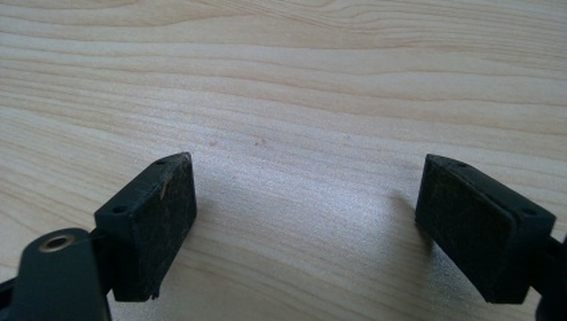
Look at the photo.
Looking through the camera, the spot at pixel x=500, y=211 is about 6.4 cm away.
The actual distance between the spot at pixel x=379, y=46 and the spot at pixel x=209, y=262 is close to 12.8 cm.
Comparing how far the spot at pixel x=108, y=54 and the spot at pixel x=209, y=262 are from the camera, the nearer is the spot at pixel x=209, y=262.
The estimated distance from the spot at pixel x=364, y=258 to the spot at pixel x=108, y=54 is 14.7 cm.
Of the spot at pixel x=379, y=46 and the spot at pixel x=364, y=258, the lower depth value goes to the spot at pixel x=364, y=258.
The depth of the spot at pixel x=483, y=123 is 12.8 cm.
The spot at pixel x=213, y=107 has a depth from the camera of 12.8 cm.
